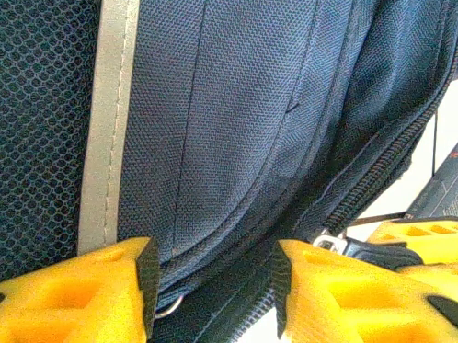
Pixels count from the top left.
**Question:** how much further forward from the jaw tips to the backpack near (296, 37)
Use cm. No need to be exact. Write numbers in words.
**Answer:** Four centimetres

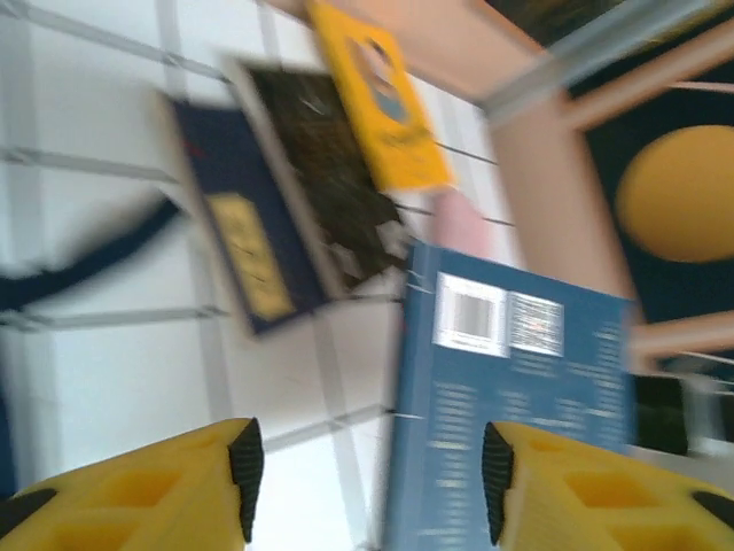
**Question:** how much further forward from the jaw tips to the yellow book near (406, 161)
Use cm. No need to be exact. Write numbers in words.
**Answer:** Forty-four centimetres

